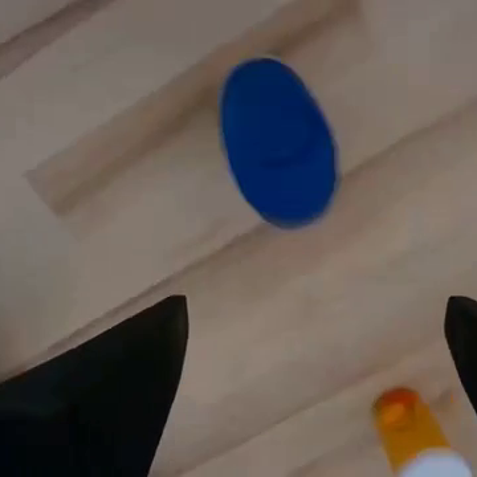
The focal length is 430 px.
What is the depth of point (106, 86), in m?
0.222
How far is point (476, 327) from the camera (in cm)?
9.2
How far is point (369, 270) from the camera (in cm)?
27.6
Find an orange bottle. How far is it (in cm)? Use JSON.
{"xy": [414, 435], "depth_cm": 27.3}
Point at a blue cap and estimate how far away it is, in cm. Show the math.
Position in the image: (278, 138)
Opposite edges: (250, 59), (305, 224)
Size in the image = sqrt((305 - 250)^2 + (224 - 59)^2) = 174 px
True size: about 6.6 cm
Distance = focal length * true size / size in the image = 430 * 6.6 / 174 = 16.3 cm
